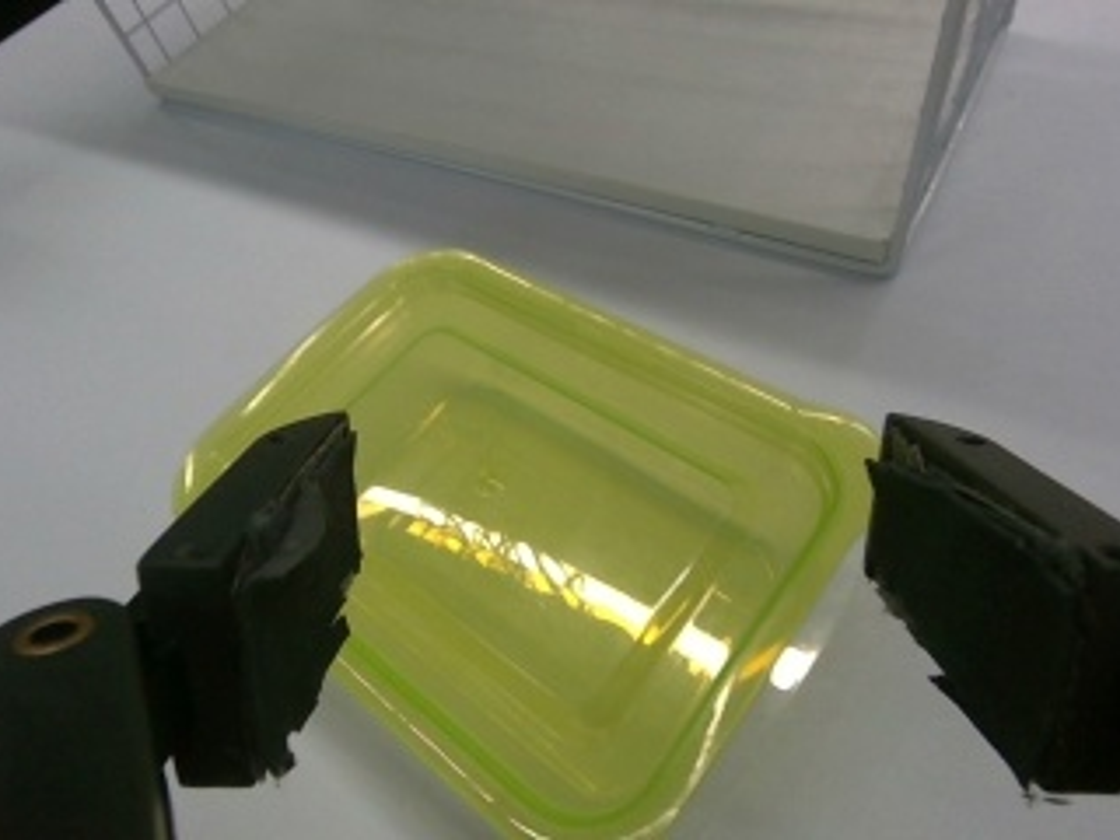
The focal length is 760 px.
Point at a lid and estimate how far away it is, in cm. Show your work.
Location: (659, 456)
Edges: (381, 719), (631, 327)
Apparent size = √((631 - 381)² + (719 - 327)²) = 465 px
True size ≈ 10.8 cm
Distance = focal length × true size / apparent size = 760 × 10.8 / 465 = 17.7 cm
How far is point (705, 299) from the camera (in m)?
0.265
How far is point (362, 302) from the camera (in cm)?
22.0
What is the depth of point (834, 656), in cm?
19.3
